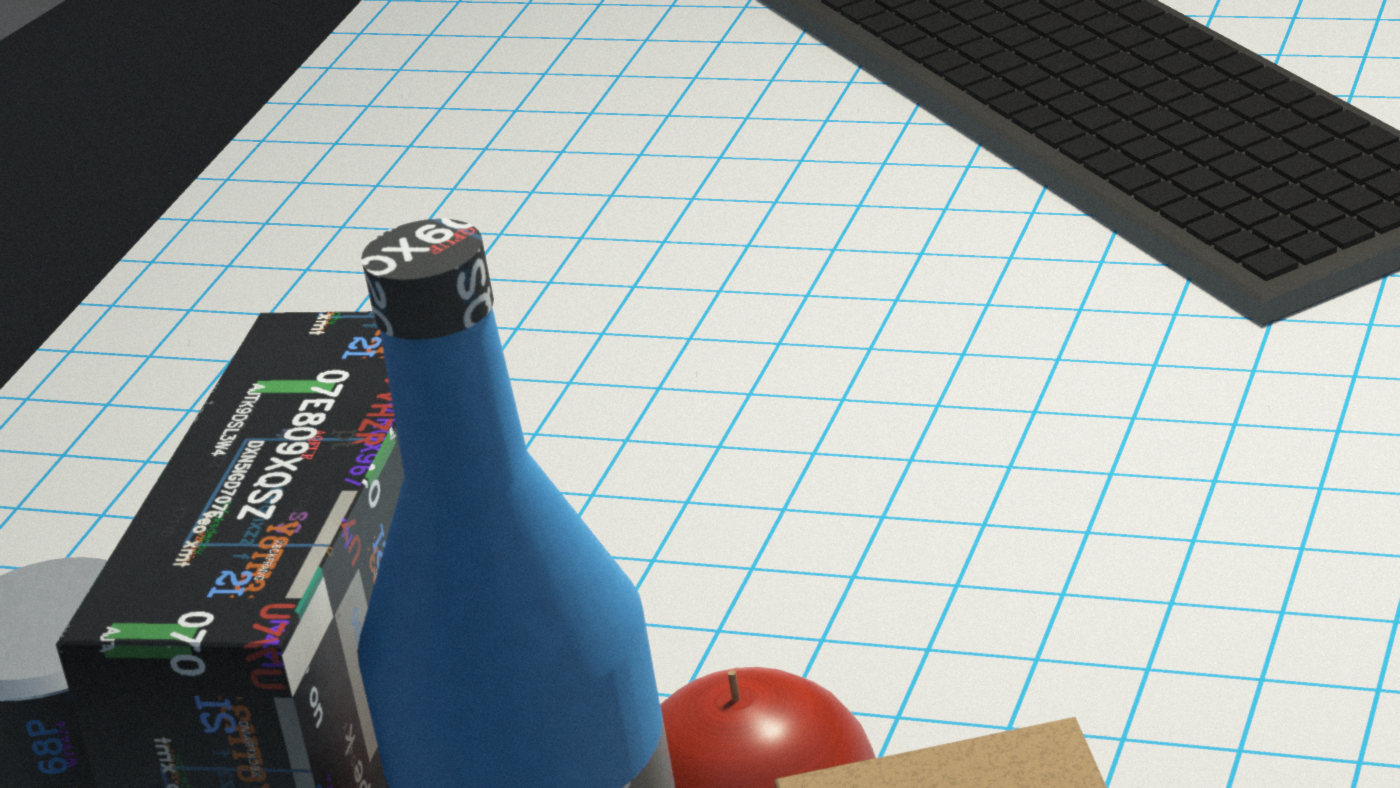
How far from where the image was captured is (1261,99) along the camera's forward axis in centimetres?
141.3

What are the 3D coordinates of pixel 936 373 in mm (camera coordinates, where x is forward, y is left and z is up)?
(1287, -94, 8)

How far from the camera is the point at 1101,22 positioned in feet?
4.92

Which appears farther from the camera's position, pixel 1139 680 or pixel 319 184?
pixel 319 184

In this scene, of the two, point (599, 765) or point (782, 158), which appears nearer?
point (599, 765)

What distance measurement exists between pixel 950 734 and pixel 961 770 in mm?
157

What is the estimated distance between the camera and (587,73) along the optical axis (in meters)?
1.57

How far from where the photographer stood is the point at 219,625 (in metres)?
0.84

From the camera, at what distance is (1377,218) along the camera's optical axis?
131.1 centimetres

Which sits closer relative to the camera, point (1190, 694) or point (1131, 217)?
point (1190, 694)

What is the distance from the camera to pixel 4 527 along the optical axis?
4.210 feet

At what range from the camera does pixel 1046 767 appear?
928 mm

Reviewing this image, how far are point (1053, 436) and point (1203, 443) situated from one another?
0.189 feet

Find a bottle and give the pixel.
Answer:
[489,564]

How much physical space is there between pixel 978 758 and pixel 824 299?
17.31 inches

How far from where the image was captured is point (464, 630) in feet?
2.67

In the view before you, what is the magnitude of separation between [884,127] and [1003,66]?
6.1 centimetres

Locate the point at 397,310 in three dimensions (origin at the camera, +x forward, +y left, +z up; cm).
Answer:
(78.3, 7.3, 2.0)
